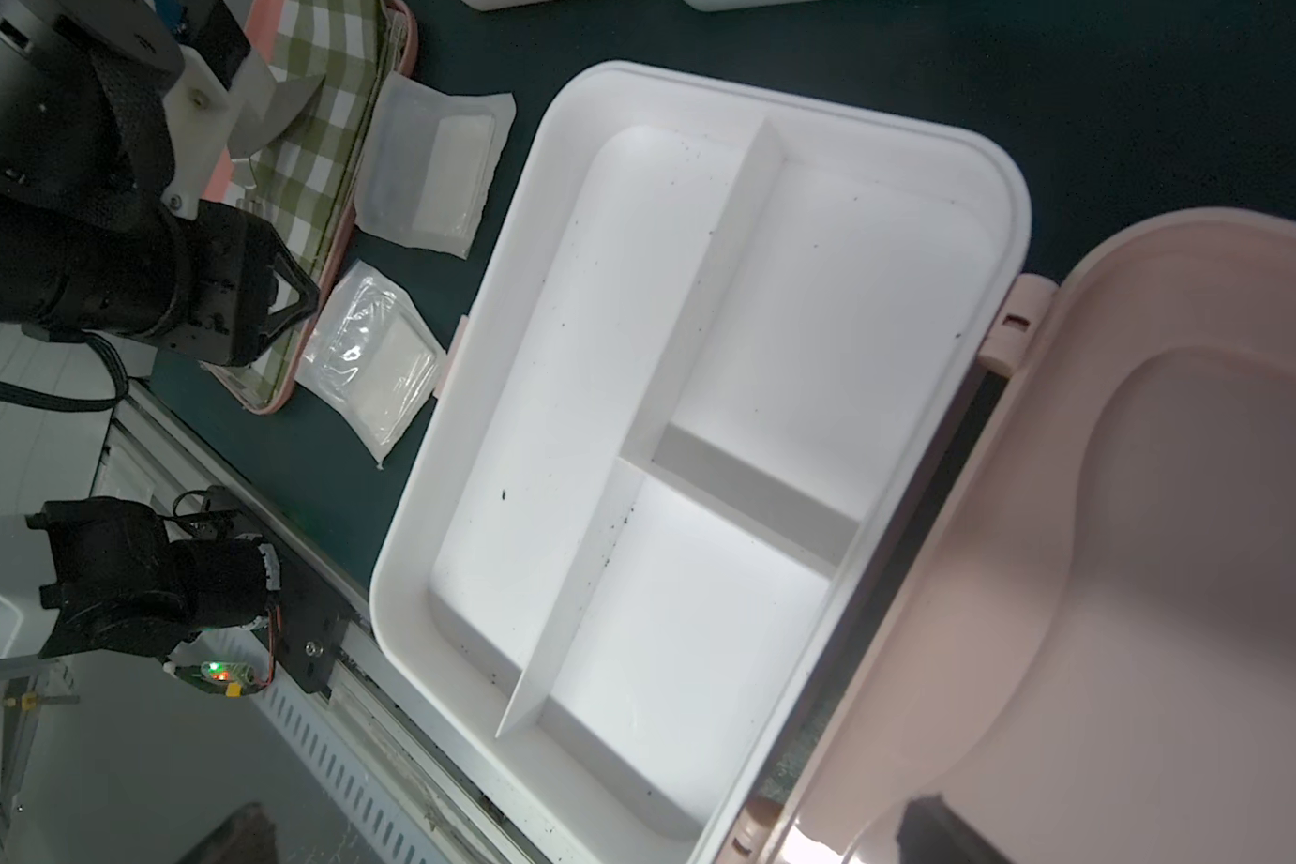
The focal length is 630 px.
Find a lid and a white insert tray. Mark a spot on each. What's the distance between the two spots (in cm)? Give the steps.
Lid: at (1156, 674), depth: about 15.8 cm
White insert tray: at (757, 259), depth: about 20.8 cm
Offset in the image plane: about 14.2 cm
Depth offset = 20.8 - 15.8 = 5.0 cm
Distance = sqrt(offset in the image plane^2 + depth offset^2) = sqrt(14.2^2 + 5.0^2) = 15.1 cm
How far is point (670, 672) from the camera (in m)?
0.212
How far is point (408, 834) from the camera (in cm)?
40.7
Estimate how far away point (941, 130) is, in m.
0.160
